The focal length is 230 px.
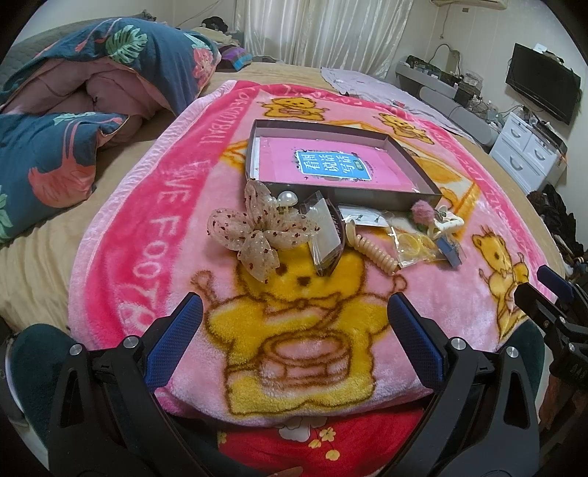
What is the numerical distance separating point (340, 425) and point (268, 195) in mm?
307

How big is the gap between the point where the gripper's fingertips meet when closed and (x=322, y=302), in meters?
0.085

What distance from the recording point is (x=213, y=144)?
0.391m

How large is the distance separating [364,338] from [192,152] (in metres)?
0.397

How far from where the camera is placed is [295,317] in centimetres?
19.4

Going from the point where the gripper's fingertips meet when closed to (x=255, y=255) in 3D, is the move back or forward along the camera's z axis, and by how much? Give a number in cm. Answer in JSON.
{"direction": "forward", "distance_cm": 7.1}

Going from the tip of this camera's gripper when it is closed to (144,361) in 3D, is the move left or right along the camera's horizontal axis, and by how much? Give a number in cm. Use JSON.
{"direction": "left", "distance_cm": 4.9}

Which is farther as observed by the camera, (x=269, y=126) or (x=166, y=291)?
(x=269, y=126)

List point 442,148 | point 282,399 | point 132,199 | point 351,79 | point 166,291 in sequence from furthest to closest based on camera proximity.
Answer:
point 351,79 > point 442,148 > point 132,199 > point 166,291 > point 282,399

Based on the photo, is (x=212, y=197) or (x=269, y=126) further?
(x=269, y=126)

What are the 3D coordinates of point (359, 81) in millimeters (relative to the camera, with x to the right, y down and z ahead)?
(437, -1005, 1201)

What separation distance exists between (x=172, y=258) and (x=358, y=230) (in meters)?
0.219

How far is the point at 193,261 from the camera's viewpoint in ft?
0.707

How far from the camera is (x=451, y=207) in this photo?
1.177ft

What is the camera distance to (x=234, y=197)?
11.49 inches

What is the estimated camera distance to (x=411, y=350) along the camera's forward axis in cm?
7.7

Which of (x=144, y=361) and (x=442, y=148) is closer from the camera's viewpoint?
(x=144, y=361)

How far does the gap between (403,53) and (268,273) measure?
334.9 cm

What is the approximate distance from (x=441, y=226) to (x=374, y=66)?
2.953 meters

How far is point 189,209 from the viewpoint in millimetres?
266

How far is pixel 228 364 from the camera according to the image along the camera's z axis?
6.66 inches

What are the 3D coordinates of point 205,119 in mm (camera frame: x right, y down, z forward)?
(-212, -275, 467)

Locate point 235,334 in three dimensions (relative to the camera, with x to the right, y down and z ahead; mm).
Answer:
(-50, 87, 179)

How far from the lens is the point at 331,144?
1.424ft

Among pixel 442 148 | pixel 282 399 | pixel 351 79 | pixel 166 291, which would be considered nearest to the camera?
pixel 282 399

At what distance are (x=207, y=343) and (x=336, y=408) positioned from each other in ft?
0.453

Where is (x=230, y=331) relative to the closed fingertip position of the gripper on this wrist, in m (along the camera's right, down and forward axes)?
(-0.054, 0.050, 0.049)
